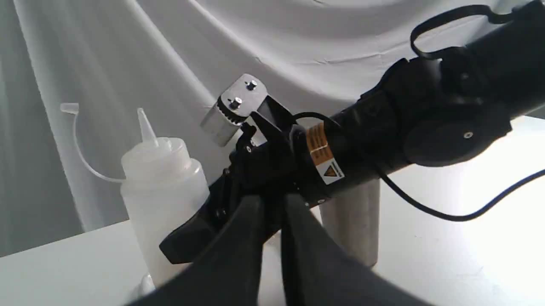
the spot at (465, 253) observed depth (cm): 47.0
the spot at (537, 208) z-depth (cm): 53.9
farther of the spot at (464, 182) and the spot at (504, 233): spot at (464, 182)
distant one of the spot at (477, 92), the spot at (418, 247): spot at (418, 247)
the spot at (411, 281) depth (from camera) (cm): 43.5
